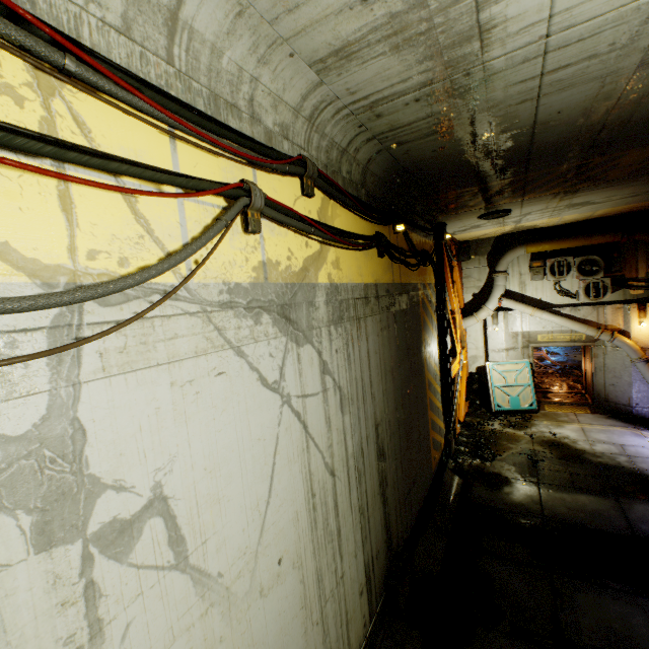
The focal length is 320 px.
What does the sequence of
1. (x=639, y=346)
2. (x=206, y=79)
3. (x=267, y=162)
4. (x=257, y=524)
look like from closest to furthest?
(x=206, y=79), (x=257, y=524), (x=267, y=162), (x=639, y=346)

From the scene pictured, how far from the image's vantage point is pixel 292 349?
9.96 feet

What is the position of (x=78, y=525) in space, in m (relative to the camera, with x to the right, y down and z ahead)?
(-1.15, 0.94, 1.51)

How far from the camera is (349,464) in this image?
3922 millimetres

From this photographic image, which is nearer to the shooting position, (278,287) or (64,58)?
(64,58)

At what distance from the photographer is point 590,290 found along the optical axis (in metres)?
11.6

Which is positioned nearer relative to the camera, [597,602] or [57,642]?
[57,642]

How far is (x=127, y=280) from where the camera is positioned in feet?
5.33

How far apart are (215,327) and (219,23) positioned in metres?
2.03

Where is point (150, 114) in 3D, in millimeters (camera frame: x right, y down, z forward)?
(-1003, -1214, 1872)

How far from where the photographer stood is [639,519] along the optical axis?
6785mm

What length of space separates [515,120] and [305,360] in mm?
3913

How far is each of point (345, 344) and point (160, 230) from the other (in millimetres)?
2522

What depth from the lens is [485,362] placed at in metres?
14.1

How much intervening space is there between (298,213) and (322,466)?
2.57 m

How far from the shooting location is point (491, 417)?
41.9ft

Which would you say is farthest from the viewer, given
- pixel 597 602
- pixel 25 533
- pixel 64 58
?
pixel 597 602

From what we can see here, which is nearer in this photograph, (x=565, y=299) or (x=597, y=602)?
(x=597, y=602)

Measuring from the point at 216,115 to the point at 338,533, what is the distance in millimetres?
4156

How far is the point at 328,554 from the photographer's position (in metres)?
3.40

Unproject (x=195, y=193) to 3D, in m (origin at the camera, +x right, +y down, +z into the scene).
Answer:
(-0.79, -0.80, 1.98)

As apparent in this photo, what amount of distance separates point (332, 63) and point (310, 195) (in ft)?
3.56

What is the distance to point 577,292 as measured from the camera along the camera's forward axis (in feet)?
40.2
